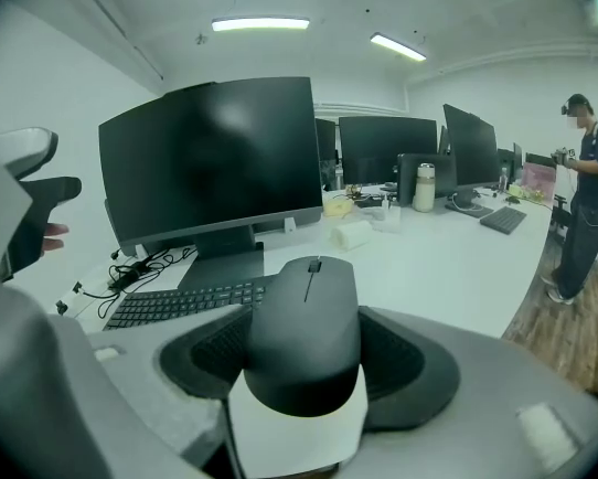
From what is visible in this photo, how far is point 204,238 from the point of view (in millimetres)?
435

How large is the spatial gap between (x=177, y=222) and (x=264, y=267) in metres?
0.235

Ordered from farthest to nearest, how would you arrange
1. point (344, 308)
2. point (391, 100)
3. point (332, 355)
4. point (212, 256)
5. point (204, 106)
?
point (391, 100), point (212, 256), point (204, 106), point (344, 308), point (332, 355)

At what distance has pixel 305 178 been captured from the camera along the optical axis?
1.183 feet

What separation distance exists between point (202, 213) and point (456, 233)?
760mm

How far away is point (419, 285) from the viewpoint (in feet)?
0.964

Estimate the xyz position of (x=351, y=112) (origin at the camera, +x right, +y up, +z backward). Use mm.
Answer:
(1082, 2625, -2803)

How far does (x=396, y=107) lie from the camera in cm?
289.7

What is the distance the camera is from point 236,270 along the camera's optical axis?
396 mm

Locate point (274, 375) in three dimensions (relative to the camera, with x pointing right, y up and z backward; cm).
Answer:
(-1.2, -6.7, -7.0)

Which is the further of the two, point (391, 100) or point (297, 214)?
point (391, 100)

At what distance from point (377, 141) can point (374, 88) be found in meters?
3.602

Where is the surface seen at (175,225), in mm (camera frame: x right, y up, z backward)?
(-285, 27, -338)

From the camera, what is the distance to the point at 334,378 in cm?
6.6

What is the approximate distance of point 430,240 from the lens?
0.436 meters

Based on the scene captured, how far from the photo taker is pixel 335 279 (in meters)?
0.104

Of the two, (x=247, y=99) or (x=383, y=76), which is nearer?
(x=247, y=99)

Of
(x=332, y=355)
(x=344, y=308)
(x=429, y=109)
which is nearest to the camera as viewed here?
(x=332, y=355)

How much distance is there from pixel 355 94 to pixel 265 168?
390.5 centimetres

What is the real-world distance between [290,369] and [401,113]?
485.3 centimetres

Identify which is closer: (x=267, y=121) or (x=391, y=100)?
(x=267, y=121)

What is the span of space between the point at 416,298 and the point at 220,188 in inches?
17.82

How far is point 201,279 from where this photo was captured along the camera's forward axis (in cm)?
37.0
